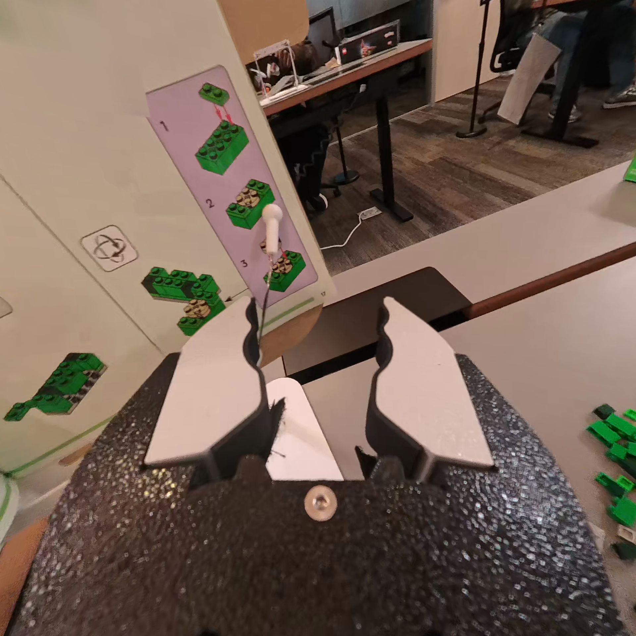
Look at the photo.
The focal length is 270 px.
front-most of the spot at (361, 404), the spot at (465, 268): spot at (361, 404)
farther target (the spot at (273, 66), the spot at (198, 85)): spot at (273, 66)
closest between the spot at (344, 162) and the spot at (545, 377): spot at (545, 377)
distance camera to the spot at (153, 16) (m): 0.10
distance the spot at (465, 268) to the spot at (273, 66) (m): 1.64
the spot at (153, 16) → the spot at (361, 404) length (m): 0.30
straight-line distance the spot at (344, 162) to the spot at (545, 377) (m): 2.59
